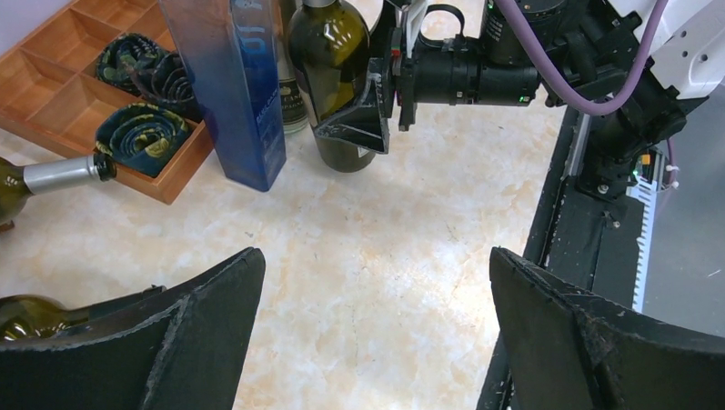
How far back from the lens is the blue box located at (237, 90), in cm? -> ~33.1 cm.
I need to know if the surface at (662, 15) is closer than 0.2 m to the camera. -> No.
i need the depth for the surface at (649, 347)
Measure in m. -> ~0.061 m.
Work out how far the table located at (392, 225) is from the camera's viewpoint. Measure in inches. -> ~19.3 in.
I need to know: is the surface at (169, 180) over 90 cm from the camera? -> No.
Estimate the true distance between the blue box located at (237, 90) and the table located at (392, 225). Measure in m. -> ~0.246 m.
